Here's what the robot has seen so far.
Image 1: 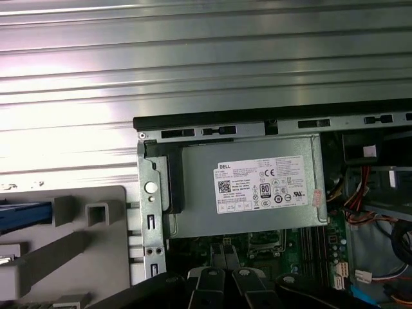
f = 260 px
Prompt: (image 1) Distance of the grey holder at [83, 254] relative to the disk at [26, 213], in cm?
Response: 11.2 cm

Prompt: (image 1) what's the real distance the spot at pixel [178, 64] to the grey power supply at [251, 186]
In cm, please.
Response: 24.7 cm

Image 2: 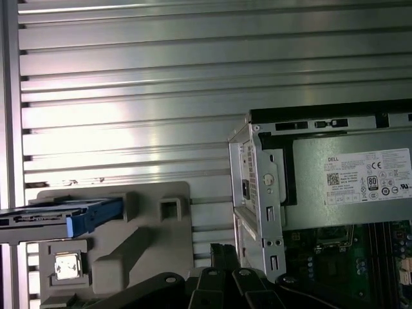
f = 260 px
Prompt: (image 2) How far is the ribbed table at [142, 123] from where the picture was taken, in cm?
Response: 37.6 cm

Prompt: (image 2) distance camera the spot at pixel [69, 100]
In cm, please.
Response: 37.5 cm

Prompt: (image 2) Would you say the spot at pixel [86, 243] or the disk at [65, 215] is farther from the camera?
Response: the spot at pixel [86, 243]

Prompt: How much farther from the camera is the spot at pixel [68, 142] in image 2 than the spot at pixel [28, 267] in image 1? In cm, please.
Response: 13.5 cm

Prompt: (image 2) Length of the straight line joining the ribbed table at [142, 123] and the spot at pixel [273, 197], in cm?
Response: 24.3 cm

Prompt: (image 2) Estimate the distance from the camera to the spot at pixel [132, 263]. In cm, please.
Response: 26.6 cm

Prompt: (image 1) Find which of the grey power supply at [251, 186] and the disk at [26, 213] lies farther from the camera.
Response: the disk

